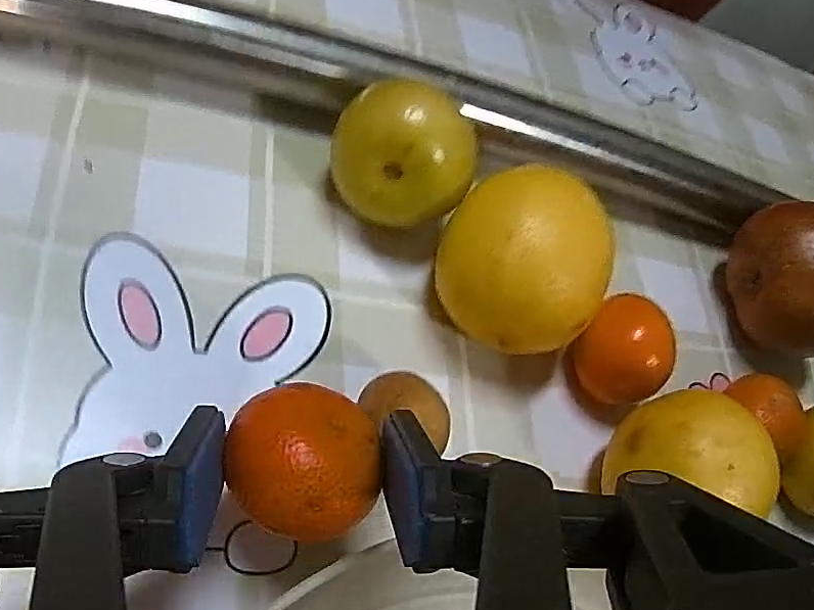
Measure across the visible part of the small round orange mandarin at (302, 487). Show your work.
True span ≈ 3.2 cm
Opposite edges: (302, 383), (302, 544)
Span in the image = 544 - 383 = 161 px
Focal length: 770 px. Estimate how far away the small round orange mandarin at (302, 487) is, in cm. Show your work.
Distance = focal length × true span / span in the image = 770 × 3.2 / 161 = 15.3 cm
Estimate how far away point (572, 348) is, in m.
0.255
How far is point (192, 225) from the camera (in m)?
0.232
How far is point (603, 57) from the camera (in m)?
0.367
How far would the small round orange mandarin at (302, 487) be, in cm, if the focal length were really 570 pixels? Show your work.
Distance = focal length × true span / span in the image = 570 × 3.2 / 161 = 11.3 cm
